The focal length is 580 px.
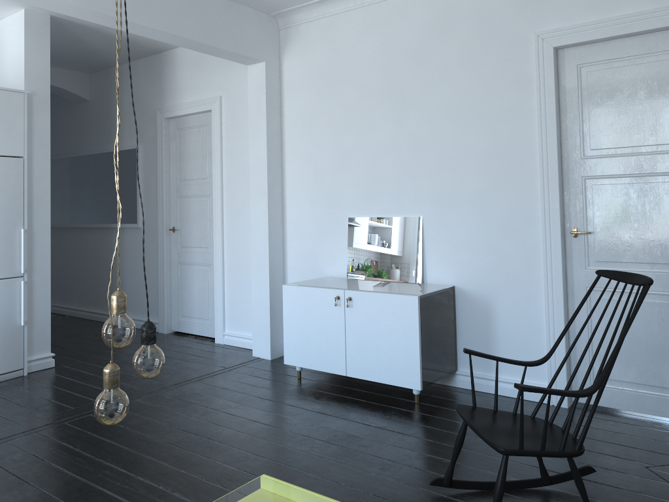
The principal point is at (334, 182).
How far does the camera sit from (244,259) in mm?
5567

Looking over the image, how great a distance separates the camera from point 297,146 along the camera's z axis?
518 cm

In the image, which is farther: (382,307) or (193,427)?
(382,307)

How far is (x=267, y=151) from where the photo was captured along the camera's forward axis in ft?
16.9

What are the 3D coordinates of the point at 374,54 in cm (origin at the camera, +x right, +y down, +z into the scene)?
(33, -104, 469)

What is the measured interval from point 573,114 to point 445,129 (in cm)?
91

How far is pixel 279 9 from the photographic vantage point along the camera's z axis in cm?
513

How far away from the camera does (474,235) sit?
414 centimetres

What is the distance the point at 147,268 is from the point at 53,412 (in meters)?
2.71

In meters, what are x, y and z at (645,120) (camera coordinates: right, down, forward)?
(1.91, -0.38, 3.54)

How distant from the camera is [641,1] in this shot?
3.52 metres

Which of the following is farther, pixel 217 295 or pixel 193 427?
pixel 217 295

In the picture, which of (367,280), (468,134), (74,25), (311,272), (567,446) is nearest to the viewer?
(567,446)

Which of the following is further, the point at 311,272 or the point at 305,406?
the point at 311,272

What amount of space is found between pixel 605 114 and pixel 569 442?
2.13 meters

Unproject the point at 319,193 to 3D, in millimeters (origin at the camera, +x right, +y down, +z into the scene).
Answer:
(-134, 94, 5017)

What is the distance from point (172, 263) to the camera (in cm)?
631

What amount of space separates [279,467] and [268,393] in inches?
47.2

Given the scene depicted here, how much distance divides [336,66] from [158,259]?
3.03 m

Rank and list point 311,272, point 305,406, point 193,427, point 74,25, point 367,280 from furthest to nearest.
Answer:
point 367,280 → point 74,25 → point 311,272 → point 305,406 → point 193,427

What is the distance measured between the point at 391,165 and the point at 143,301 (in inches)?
142

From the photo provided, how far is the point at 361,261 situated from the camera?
4.69 metres

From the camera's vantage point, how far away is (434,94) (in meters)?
4.36
